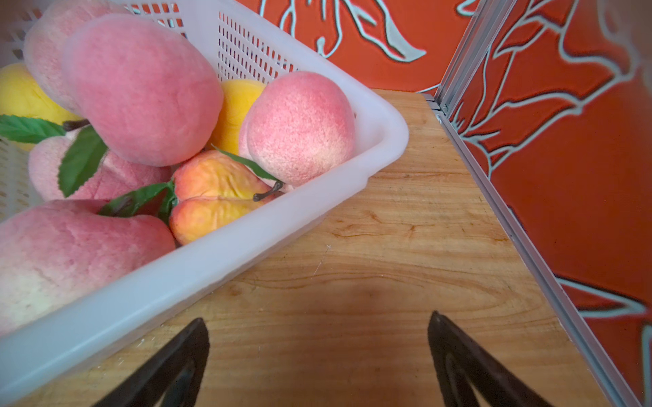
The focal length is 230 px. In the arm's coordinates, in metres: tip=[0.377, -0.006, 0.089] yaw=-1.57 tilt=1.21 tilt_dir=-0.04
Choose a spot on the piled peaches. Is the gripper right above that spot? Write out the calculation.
Piled peaches: pixel (141, 88)
Going straight down, the gripper lands at: (308, 364)
Error right in the picture ~ -0.090 m
Error up in the picture ~ 0.080 m
Picture right, in the arm's axes = (cos(yaw), sin(yaw)) = (cos(-1.57), sin(-1.57)) = (0.001, -1.000)
Picture up, in the arm's axes = (-sin(yaw), cos(yaw)) = (1.000, 0.001)
Move = error right * picture right + error up * picture up = -0.090 * (0.001, -1.000) + 0.080 * (1.000, 0.001) = (0.080, 0.090) m
New position = tip + move = (0.377, -0.006) + (0.080, 0.090) = (0.457, 0.084) m
Distance to move = sqrt(0.080**2 + 0.090**2) = 0.120 m
Lined up (within 0.02 m)? 0.120 >= 0.02, so no
